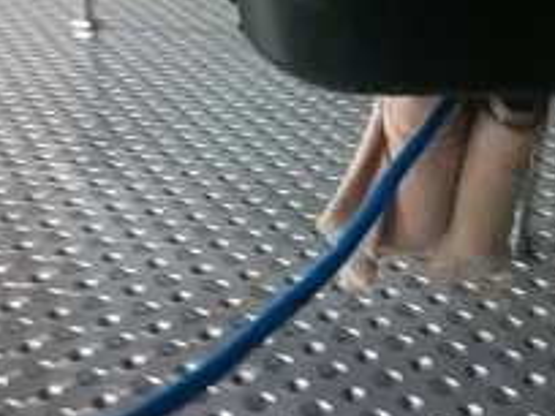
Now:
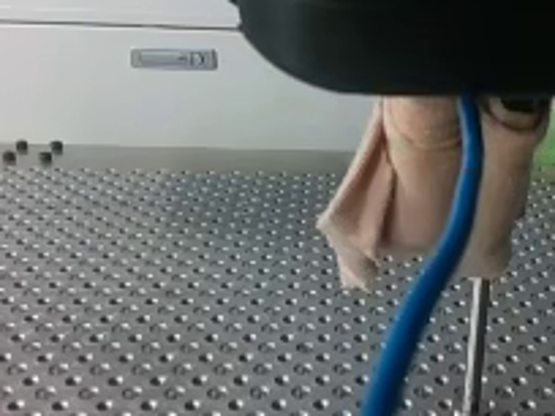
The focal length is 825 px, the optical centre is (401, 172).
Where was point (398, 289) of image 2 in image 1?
hidden
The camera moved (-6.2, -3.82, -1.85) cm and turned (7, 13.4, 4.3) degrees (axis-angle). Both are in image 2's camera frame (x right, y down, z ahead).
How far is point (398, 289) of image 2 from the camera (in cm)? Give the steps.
In image 1: hidden, so can't triangulate
Depth ≈ 50.8 cm
